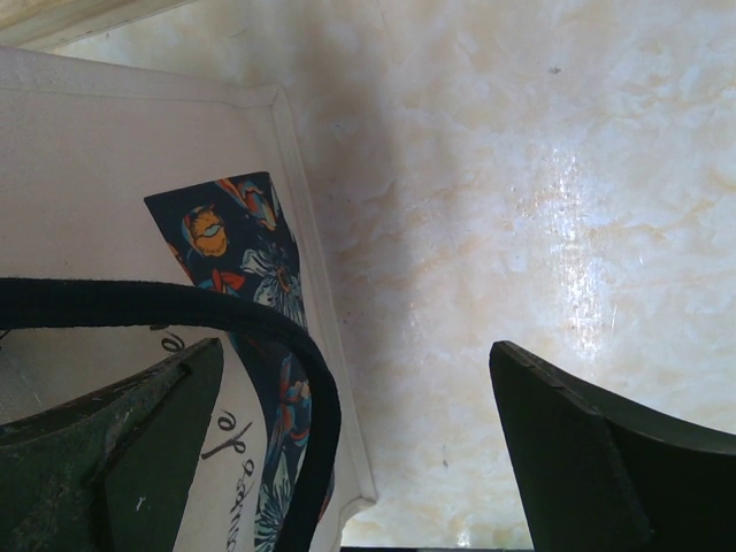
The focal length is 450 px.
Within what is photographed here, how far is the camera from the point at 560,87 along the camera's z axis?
27.2cm

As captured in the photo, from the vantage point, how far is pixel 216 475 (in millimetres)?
166

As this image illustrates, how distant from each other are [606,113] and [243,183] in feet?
0.722

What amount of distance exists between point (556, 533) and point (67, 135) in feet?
0.617

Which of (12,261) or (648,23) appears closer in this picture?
(12,261)

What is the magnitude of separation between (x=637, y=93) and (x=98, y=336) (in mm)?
302

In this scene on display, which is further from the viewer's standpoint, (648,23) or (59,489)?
(648,23)

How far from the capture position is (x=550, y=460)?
102mm

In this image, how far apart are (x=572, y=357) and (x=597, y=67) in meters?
0.188

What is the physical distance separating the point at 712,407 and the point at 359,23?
1.144 ft

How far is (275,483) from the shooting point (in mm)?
216

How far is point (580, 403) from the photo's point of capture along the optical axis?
90mm

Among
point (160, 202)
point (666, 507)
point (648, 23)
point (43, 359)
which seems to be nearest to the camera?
point (666, 507)

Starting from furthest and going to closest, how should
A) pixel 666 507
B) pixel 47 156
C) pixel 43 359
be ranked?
pixel 47 156
pixel 43 359
pixel 666 507

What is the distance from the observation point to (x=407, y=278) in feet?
1.075

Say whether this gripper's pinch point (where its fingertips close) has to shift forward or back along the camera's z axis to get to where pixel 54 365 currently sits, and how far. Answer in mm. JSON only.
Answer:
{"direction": "back", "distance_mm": 24}

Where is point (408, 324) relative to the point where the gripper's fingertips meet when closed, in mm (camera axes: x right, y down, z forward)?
(34, 13, 188)

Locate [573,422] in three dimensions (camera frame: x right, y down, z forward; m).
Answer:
(0.042, 0.029, 0.091)

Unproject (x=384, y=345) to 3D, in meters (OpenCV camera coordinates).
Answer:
(0.013, 0.050, 0.346)

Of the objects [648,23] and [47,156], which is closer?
[47,156]

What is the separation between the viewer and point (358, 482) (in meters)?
0.388

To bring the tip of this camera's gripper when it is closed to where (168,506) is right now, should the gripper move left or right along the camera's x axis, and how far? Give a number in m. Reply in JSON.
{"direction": "left", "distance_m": 0.044}

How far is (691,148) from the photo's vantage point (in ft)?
0.872

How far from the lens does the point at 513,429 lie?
126 millimetres

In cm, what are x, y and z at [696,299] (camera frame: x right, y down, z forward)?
(21.2, 1.3, 28.8)

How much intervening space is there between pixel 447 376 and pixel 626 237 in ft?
0.510

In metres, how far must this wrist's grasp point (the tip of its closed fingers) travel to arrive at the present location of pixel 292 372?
0.091
